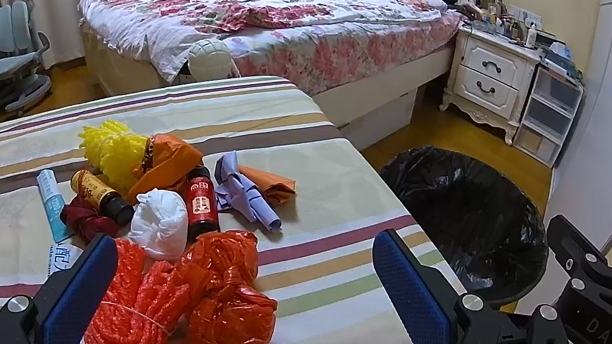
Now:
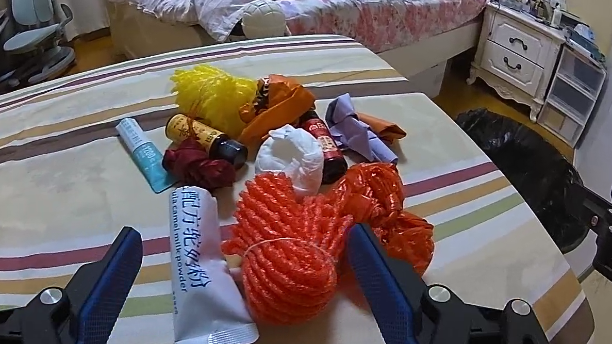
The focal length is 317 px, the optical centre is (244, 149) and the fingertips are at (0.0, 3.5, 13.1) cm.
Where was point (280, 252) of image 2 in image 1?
[100, 314]
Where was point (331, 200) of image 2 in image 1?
[174, 268]
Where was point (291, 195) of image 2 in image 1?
[131, 261]
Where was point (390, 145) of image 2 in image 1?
[276, 203]
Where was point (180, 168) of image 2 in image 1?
[70, 223]
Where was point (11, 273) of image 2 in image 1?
out of view
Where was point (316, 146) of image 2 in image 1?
[178, 211]
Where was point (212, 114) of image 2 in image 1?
[108, 172]
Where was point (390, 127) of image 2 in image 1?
[276, 186]
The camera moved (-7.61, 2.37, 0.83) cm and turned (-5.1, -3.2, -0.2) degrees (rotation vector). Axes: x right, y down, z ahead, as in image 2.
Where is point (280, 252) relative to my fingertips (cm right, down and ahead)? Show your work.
Same point in image 1: (100, 314)
Lens distortion: too large to triangulate
Depth by eye ≈ 12.8 cm
Right of the camera = (x - centre x) · depth / focal length = (280 - 244) · 12.8 / 317 = 1.5 cm
Down from the camera = (y - centre y) · depth / focal length = (252 - 149) · 12.8 / 317 = 4.2 cm
Offset = (right, down, depth) - fingertips = (1.5, 4.2, 12.8) - (0.0, 3.5, 13.1) = (1.5, 0.7, -0.3) cm
Between the fingers? yes
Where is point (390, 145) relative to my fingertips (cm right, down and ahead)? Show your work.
Same point in image 1: (276, 203)
Lens distortion: too large to triangulate
Depth by eye ≈ 23.5 cm
Right of the camera ≈ 11.7 cm
Down from the camera ≈ -0.3 cm
Offset = (right, down, depth) - fingertips = (11.7, -0.3, 23.5) - (0.0, 3.5, 13.1) = (11.7, -3.8, 10.4) cm
Between the fingers? no
